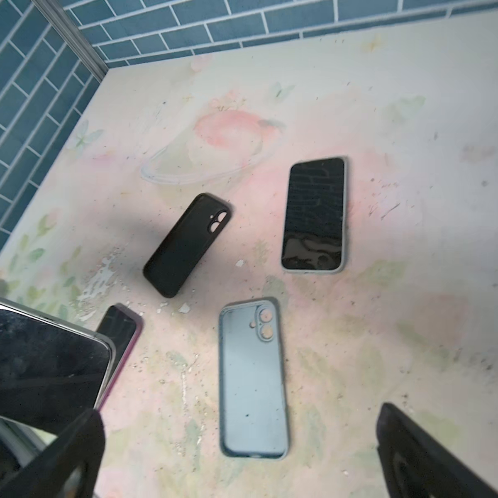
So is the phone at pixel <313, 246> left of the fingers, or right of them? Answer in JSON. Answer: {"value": "right"}
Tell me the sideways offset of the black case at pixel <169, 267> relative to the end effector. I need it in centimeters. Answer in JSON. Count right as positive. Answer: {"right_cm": -9.3}
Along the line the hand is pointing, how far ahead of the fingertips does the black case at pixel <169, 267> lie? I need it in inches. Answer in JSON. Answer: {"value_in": 11.9}
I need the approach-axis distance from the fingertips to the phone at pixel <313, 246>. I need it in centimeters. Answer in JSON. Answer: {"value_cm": 24.3}
